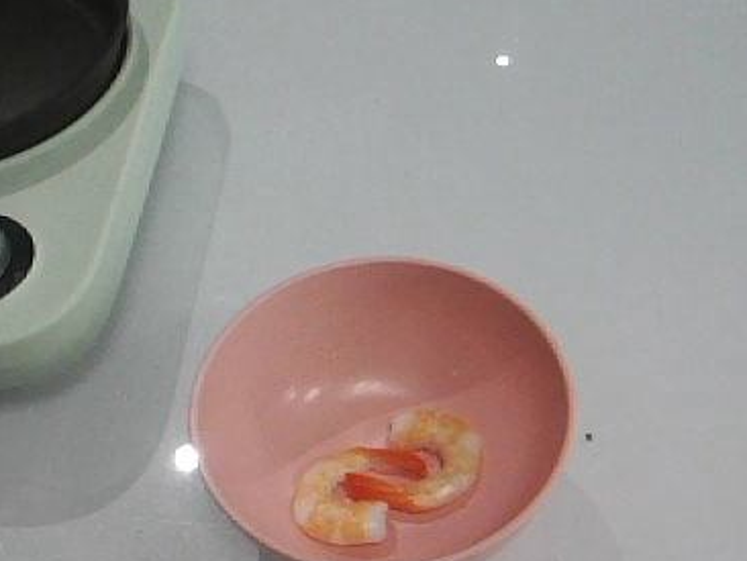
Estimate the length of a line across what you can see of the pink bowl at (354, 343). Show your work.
Actual size ≈ 13.4 cm
Opposite edges: (190, 417), (572, 417)
Size in pixels = 572 − 190 = 382 px
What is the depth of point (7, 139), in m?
0.413
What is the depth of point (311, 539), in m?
0.376
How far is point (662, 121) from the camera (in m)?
0.525
